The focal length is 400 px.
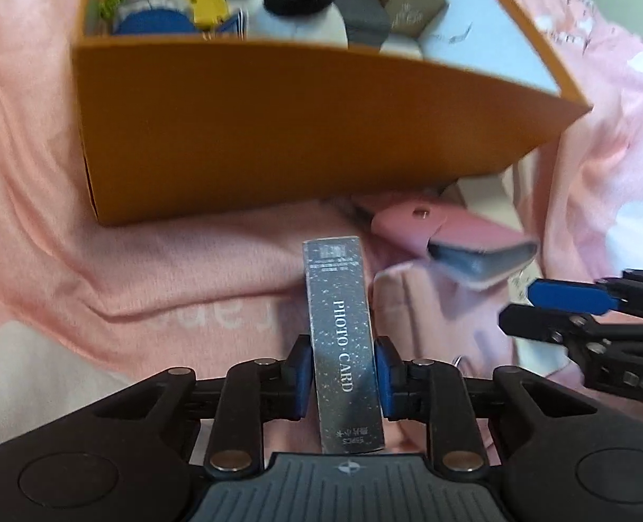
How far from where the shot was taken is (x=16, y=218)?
0.14 meters

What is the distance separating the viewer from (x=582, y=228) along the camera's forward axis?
28.3cm

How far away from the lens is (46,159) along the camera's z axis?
15.9 centimetres

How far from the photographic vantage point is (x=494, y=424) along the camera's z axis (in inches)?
3.28

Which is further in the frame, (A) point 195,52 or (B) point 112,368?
(B) point 112,368

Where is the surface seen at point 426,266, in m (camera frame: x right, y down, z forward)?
(0.055, 0.003, 0.201)

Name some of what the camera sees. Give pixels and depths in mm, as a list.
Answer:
- dark speckled photo card box (342, 311): 140 mm
- open orange box (294, 136): 156 mm

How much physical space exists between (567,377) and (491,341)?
0.07m

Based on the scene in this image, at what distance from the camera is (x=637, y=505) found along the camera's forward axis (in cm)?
3.8

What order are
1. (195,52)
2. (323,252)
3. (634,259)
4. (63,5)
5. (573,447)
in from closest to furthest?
(573,447) → (195,52) → (323,252) → (63,5) → (634,259)

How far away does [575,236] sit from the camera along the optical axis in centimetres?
28.7

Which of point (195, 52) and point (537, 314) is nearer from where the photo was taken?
point (195, 52)

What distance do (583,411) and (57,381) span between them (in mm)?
160

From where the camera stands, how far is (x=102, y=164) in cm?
12.7

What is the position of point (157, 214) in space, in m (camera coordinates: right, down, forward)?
(-0.080, -0.022, 0.179)

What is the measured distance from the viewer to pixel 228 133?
13.9cm

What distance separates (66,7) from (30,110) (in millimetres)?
86

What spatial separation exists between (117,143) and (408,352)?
0.528 feet
